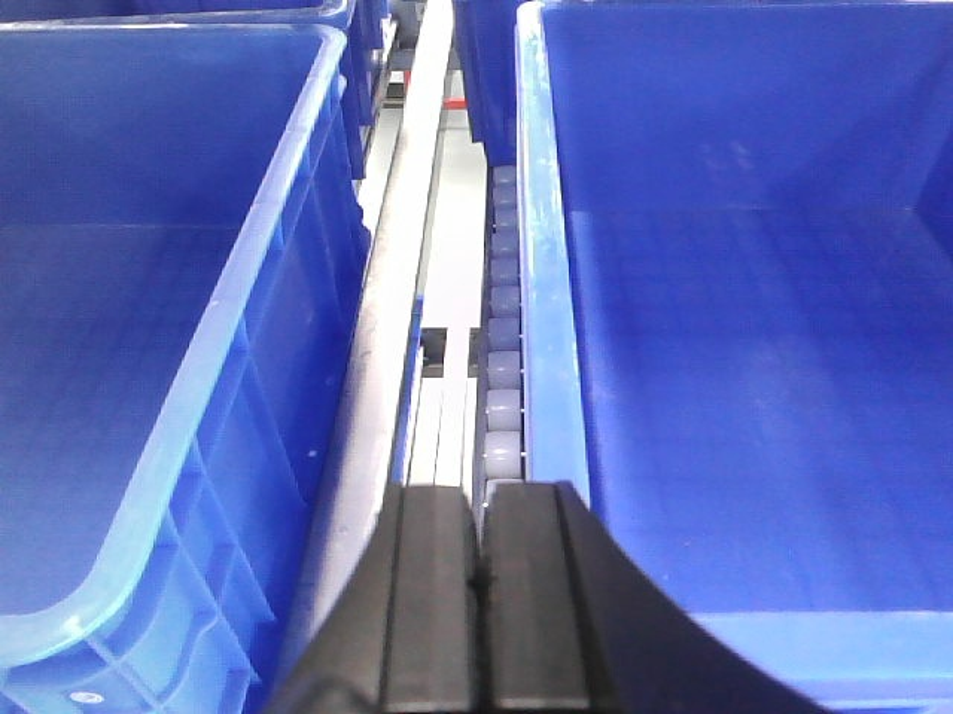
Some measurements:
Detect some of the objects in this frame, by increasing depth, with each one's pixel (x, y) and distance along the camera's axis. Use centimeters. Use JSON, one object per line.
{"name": "blue plastic bin", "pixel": [183, 241], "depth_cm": 58.3}
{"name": "blue plastic bin", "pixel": [484, 29], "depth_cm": 60.2}
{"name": "blue plastic bin", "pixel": [737, 219], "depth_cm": 60.2}

